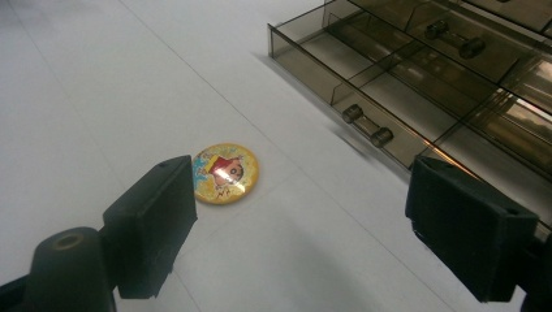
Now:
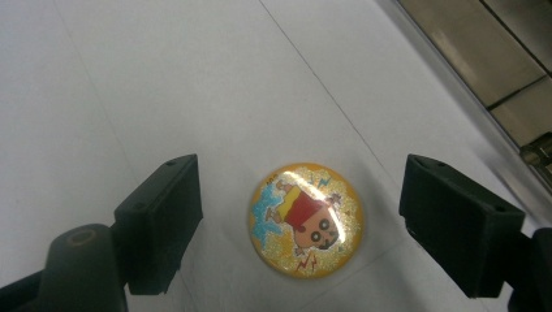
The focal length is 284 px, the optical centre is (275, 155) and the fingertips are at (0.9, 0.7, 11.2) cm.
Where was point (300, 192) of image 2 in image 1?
[218, 157]
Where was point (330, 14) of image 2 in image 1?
[234, 70]
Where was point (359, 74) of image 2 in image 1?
[254, 97]
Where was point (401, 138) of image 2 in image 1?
[281, 126]
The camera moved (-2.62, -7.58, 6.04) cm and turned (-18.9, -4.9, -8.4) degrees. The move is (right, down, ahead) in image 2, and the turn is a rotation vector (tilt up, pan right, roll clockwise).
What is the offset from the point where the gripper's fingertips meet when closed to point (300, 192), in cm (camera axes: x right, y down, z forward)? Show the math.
In image 1: (218, 157)
Lens distortion: small
With the camera's turn undone = (218, 157) rotated by (18.9, 4.9, 8.4) degrees = (248, 54)
Parallax in y = 54 - 192 = -138 px
Pixels from centre = 54 - 155 = -101 px
Depth = (focal length × move down - pixels from centre × move ahead) / parallax = (284 × (-7.58) - (-101) × 6.04) / (-138) = (-2152.72 - (-610.04)) / (-138) = -1542.68 / (-138) = 11.2 cm
Right of the camera = (x - centre x) × depth / focal length = (300 - 275) × 11.2 / 284 = 1.0 cm
Down from the camera = (y - centre y) × depth / focal length = (192 - 155) × 11.2 / 284 = 1.5 cm
From the fingertips = (right, down, depth) - fingertips = (1.0, 1.5, 11.2) - (0.9, 0.7, 11.2) = (0.1, 0.8, 0.0) cm
Would closing now pinch that exact spot? yes
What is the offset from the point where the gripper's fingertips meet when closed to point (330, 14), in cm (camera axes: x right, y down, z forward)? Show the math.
In image 1: (234, 70)
Lens distortion: small
With the camera's turn undone = (234, 70) rotated by (18.9, 4.9, 8.4) degrees = (276, -51)
Parallax in y = -51 - 14 = -65 px
Pixels from centre = -51 - 155 = -206 px
Depth = (focal length × move down - pixels from centre × move ahead) / parallax = (284 × (-7.58) - (-206) × 6.04) / (-65) = (-2152.72 - (-1244.24)) / (-65) = -908.48 / (-65) = 14.0 cm
Right of the camera = (x - centre x) × depth / focal length = (330 - 275) × 14.0 / 284 = 2.7 cm
Down from the camera = (y - centre y) × depth / focal length = (14 - 155) × 14.0 / 284 = -7.0 cm
From the fingertips = (right, down, depth) - fingertips = (2.7, -7.0, 14.0) - (0.9, 0.7, 11.2) = (1.8, -7.7, 2.8) cm
Would closing now pinch that exact spot? no
